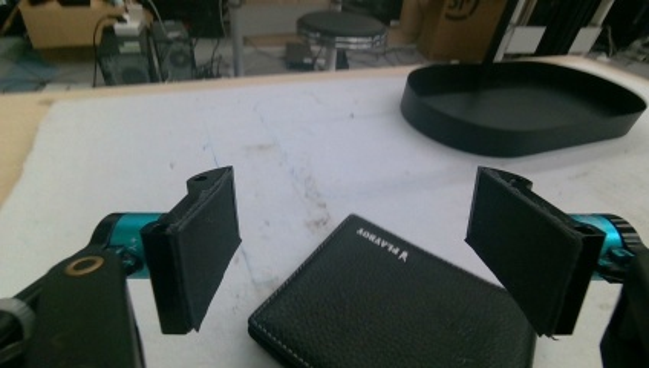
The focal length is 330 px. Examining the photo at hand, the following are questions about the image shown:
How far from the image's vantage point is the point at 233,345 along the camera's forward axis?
15.6 cm

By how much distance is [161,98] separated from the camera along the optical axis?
34.1 centimetres

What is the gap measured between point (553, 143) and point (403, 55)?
2.478 m

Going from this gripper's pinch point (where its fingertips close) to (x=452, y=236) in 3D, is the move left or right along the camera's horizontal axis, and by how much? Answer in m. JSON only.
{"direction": "right", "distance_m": 0.076}

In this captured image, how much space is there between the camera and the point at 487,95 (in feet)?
1.382

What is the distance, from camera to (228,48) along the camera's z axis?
2116 millimetres

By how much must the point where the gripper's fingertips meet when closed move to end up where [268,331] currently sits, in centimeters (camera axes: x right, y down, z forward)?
(-3.3, 5.5, 2.7)

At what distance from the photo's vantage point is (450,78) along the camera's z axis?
1.358ft

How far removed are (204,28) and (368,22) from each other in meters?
1.651

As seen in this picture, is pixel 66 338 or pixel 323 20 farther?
pixel 323 20

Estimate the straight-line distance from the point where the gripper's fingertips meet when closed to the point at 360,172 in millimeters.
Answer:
158

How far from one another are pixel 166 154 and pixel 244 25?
162.9cm

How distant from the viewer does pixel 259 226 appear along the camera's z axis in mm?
217

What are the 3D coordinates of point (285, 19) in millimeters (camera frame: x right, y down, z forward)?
(-206, -863, 1735)

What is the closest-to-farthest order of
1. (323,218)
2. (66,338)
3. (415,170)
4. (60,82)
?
(66,338) < (323,218) < (415,170) < (60,82)

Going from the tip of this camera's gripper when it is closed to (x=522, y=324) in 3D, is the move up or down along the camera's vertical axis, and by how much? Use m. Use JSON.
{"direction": "down", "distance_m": 0.056}

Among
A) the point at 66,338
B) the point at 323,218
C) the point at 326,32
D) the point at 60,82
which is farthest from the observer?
the point at 60,82

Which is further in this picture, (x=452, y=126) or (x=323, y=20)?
(x=323, y=20)

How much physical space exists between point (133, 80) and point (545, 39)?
5.341 ft

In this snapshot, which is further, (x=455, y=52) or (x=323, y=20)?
(x=455, y=52)

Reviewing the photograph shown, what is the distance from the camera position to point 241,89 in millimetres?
373

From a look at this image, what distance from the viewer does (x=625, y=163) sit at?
32.1 cm

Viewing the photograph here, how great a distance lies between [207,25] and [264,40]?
16.61 inches

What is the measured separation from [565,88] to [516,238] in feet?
1.600

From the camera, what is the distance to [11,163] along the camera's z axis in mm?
254

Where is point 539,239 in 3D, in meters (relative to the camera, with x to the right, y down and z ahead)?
(0.050, 0.013, 0.077)

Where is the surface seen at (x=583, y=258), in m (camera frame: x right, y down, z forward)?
(0.053, 0.015, 0.067)
